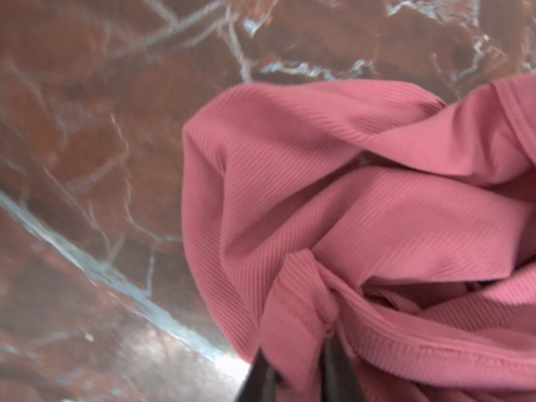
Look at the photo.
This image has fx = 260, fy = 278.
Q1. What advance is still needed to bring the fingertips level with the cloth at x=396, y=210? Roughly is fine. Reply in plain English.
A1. About 1 in along the axis.

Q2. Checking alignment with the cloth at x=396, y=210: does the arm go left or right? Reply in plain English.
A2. Right for the cloth at x=396, y=210.

